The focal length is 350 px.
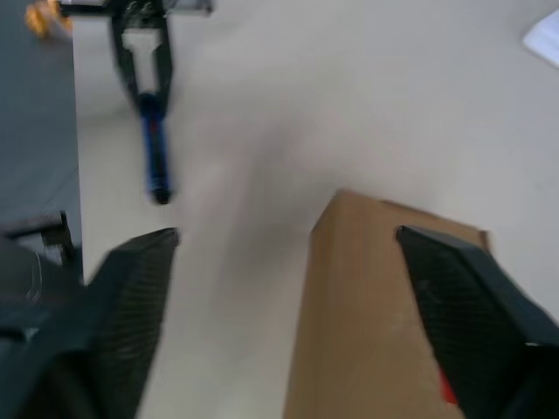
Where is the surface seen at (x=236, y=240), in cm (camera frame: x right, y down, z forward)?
(-2.4, 2.1, 23.3)

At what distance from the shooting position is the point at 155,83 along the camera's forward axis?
10.51 inches

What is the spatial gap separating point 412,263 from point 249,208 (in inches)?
6.53

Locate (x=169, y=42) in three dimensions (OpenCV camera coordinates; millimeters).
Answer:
(-75, -122, 251)

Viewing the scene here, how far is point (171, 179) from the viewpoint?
25.1cm

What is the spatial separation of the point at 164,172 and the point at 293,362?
14.3cm

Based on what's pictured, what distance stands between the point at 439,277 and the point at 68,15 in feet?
0.892

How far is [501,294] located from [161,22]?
263mm

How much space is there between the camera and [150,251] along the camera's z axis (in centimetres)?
7.7

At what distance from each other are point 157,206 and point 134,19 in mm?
130

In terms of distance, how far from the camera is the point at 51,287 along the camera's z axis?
44.3 cm

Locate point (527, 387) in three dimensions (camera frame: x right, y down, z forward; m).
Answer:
(0.044, 0.030, 0.058)

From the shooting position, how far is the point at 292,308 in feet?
0.691

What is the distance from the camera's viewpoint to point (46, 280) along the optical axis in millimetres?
439

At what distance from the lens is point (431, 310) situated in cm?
8.0

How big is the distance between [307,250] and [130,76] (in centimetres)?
17.1

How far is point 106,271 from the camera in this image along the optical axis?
0.222ft

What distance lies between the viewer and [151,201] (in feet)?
0.789
